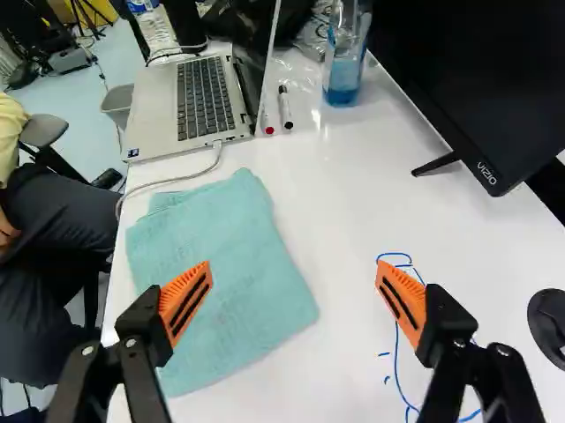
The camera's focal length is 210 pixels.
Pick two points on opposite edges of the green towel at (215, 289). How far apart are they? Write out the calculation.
Real size ~ 24.2 cm
Endpoints: (174, 193), (247, 364)
Apparent size = sqrt((247 - 174)**2 + (364 - 193)**2) = 186 px
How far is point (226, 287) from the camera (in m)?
0.235
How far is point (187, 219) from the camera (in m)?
0.281
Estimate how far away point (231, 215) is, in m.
0.280
